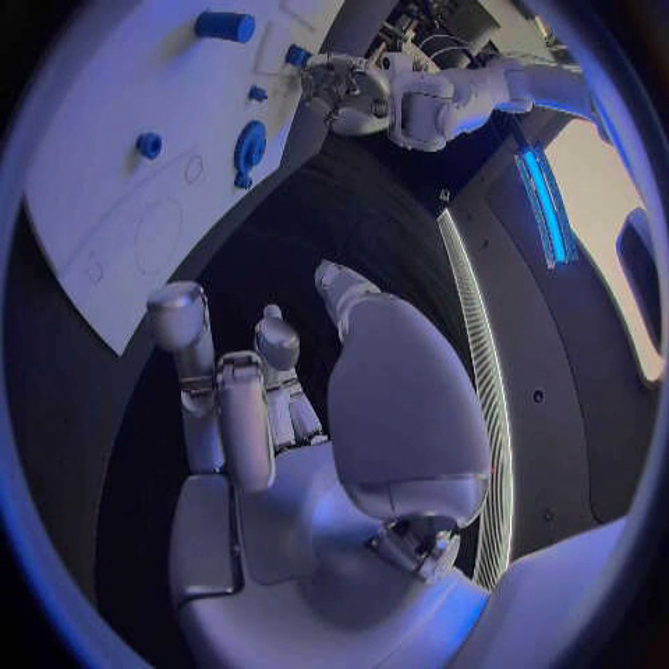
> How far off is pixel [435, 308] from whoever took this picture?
The estimated depth of pixel [435, 308] from the camera is 135 centimetres.
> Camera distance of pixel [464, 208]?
The range from the camera to pixel [464, 208] is 206 centimetres.
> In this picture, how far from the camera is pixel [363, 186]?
Pixel [363, 186] appears at a camera distance of 147 centimetres.
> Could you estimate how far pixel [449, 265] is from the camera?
From the viewpoint of this photo, pixel [449, 265] is 198 centimetres away.
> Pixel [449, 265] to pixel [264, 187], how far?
Straight-line distance, pixel [449, 265] to pixel [264, 187]: 234 centimetres.
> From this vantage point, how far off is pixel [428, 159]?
The distance from the camera to pixel [428, 159] is 209 centimetres.
